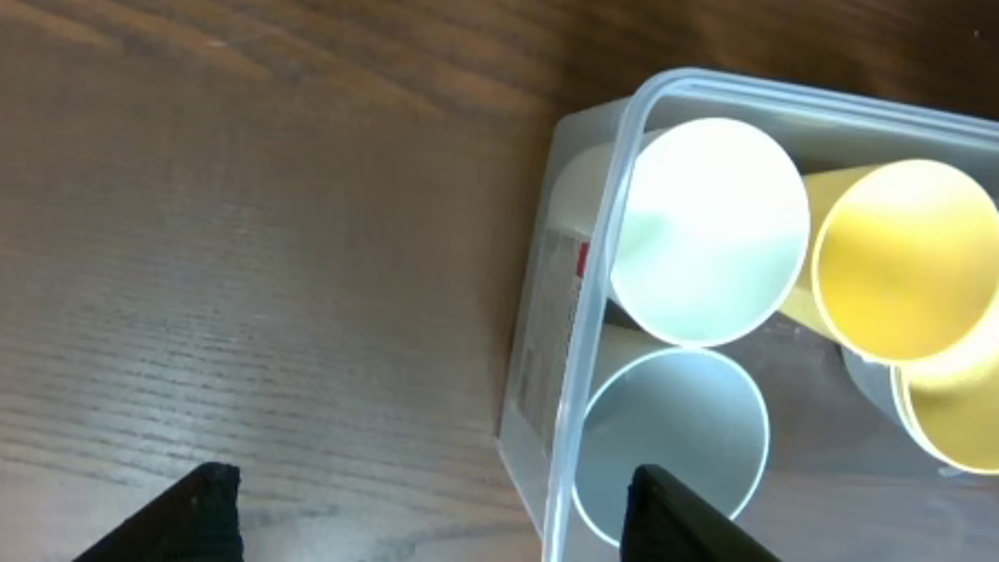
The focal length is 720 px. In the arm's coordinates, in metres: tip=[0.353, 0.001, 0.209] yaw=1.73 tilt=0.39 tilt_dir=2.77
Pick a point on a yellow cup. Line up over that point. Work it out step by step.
Yellow cup: pixel (895, 289)
Spot straight below the gripper: (314, 264)
Gap right in the image ≈ 0.223 m
Gap up in the image ≈ -0.003 m
Image right, in the arm's axes = (cos(yaw), sin(yaw)) = (cos(1.73), sin(1.73)) = (-0.159, 0.987)
Image up, in the arm's axes = (-sin(yaw), cos(yaw)) = (-0.987, -0.159)
Move = gap right × image right + gap up × image up = 0.223 × (-0.159, 0.987) + (-0.003) × (-0.987, -0.159) = (-0.032, 0.221) m
New position = tip + move = (0.353, 0.001) + (-0.032, 0.221) = (0.321, 0.222) m
Length of the move = √((-0.032)² + 0.221²) = 0.223 m
Lined up before moving (within 0.02 m)? 0.223 ≥ 0.02, so no
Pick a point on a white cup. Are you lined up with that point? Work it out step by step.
White cup: pixel (678, 416)
Spot straight below the gripper: (314, 264)
Gap right in the image ≈ 0.145 m
Gap up in the image ≈ -0.059 m
Image right, in the arm's axes = (cos(yaw), sin(yaw)) = (cos(1.73), sin(1.73)) = (-0.159, 0.987)
Image up, in the arm's axes = (-sin(yaw), cos(yaw)) = (-0.987, -0.159)
Move = gap right × image right + gap up × image up = 0.145 × (-0.159, 0.987) + (-0.059) × (-0.987, -0.159) = (0.035, 0.152) m
New position = tip + move = (0.353, 0.001) + (0.035, 0.152) = (0.388, 0.153) m
Length of the move = √(0.035² + 0.152²) = 0.156 m
Lined up (within 0.02 m)? 0.156 ≥ 0.02, so no
